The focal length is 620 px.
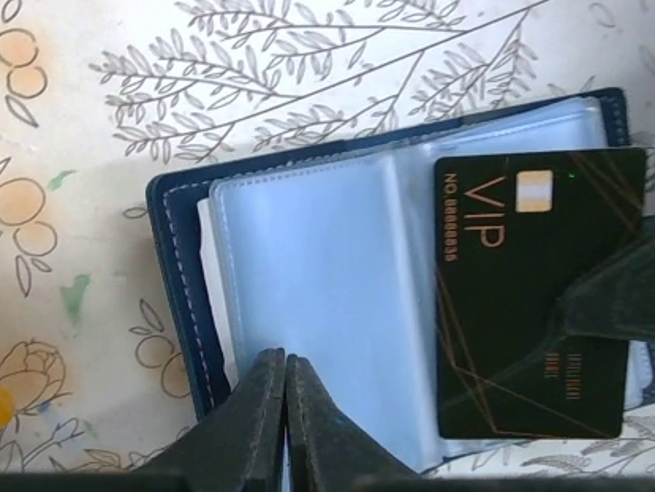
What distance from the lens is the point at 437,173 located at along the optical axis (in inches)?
6.76

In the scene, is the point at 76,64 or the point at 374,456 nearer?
the point at 374,456

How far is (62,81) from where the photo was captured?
0.152 meters

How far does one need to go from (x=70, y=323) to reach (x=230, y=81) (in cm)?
7.6

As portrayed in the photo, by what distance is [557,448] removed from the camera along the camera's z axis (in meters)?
0.212

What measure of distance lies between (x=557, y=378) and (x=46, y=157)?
0.494ft

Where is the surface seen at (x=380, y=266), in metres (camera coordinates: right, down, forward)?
(0.014, 0.006, 0.167)

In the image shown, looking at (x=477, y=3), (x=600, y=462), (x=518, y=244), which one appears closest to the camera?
(x=518, y=244)

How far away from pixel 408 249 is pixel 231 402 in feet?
0.268

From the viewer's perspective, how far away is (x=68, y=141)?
153mm

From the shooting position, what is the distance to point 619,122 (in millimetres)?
196

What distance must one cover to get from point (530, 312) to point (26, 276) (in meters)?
0.135

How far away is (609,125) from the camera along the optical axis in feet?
0.640

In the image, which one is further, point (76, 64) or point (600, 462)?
point (600, 462)

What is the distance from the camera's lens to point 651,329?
16.5cm

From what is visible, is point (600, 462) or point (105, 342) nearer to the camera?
point (105, 342)

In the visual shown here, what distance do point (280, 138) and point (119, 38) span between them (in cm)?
4.8

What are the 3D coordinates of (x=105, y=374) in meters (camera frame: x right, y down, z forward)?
(-0.058, 0.034, 0.157)

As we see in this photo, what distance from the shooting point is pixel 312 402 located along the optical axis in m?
0.106

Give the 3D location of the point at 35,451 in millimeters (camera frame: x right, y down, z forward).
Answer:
(-75, 53, 151)

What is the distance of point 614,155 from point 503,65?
0.052 metres

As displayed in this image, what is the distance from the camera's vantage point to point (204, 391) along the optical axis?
0.149m

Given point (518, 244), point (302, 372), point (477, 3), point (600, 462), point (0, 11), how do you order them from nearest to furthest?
1. point (302, 372)
2. point (0, 11)
3. point (518, 244)
4. point (477, 3)
5. point (600, 462)
